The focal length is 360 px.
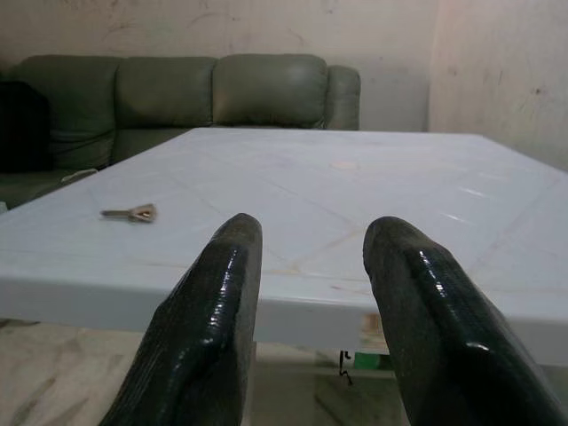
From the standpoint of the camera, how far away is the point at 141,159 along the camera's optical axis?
65.4 cm

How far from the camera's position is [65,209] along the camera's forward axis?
0.405 meters

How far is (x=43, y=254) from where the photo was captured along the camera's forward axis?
0.302 m

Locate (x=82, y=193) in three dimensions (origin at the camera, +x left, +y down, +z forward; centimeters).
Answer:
(26.0, -1.8, 45.8)

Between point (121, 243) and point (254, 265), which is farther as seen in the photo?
point (121, 243)

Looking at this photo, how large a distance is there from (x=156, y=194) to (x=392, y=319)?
0.421 meters

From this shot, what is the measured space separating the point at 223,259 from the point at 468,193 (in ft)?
1.549

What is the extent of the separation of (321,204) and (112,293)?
249 millimetres

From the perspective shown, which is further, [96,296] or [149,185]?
[149,185]

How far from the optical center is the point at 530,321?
0.229m

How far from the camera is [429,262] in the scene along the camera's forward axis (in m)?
0.071

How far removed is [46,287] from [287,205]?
0.818ft

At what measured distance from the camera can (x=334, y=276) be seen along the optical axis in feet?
0.893

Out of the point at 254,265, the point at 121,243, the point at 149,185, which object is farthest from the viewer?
the point at 149,185

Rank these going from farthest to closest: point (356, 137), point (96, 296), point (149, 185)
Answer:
point (356, 137), point (149, 185), point (96, 296)

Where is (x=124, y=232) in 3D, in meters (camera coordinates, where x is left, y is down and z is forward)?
(0.155, 0.023, 0.346)

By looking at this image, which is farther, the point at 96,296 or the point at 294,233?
the point at 294,233

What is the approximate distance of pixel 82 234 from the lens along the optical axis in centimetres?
34.0

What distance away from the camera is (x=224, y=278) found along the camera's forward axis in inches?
2.60

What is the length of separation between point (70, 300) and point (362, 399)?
0.912 m

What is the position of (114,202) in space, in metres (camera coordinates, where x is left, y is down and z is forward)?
(0.202, -0.006, 0.424)

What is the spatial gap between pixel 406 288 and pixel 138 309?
22.5 cm

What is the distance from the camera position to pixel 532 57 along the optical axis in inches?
36.89
